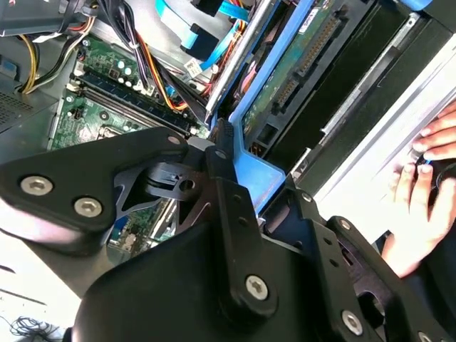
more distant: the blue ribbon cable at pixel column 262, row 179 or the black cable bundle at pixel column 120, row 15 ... black cable bundle
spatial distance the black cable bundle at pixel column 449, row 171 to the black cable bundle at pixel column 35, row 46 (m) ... 0.501
